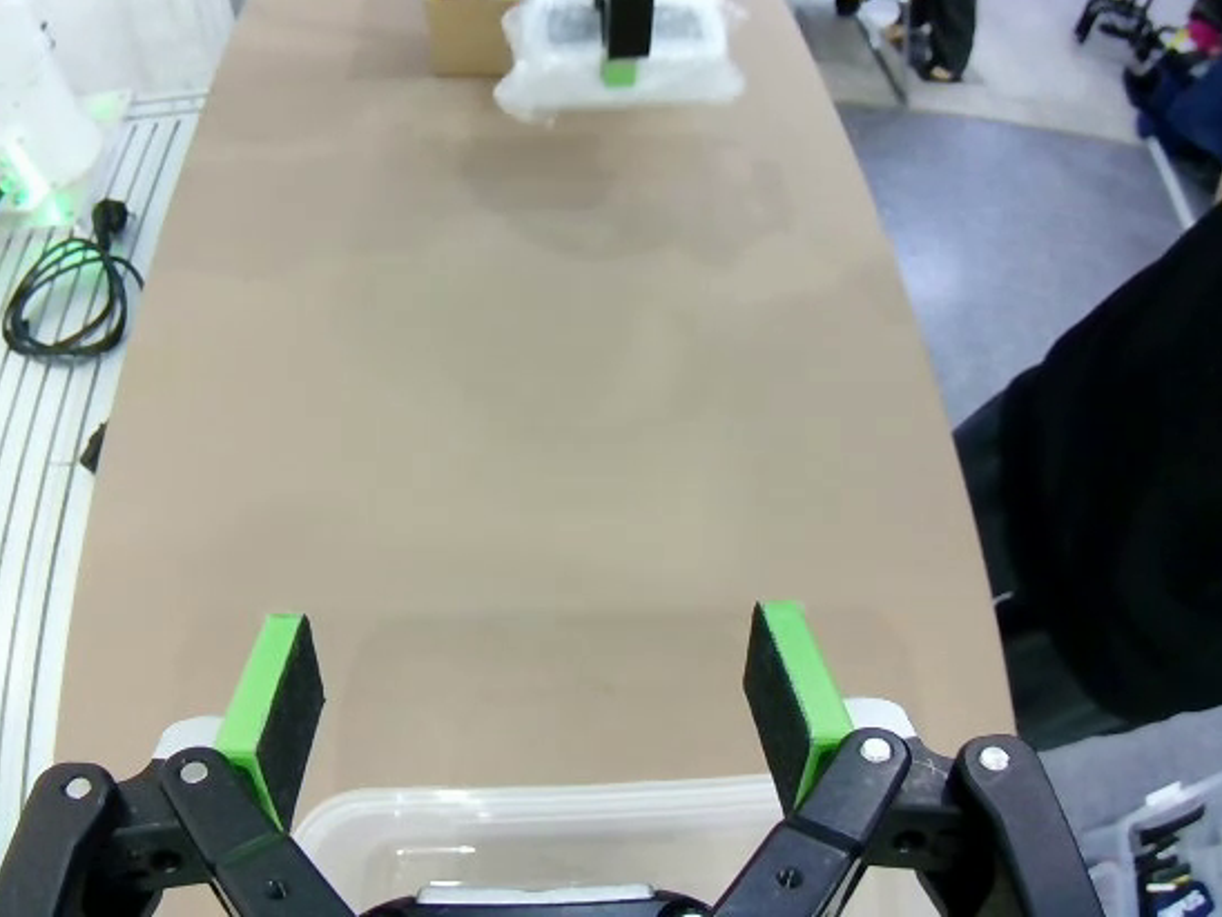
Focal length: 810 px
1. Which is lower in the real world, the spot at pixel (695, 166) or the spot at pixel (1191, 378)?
spot at pixel (695, 166)
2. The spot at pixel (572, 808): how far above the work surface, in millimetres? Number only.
91
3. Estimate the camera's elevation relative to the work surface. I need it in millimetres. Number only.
463
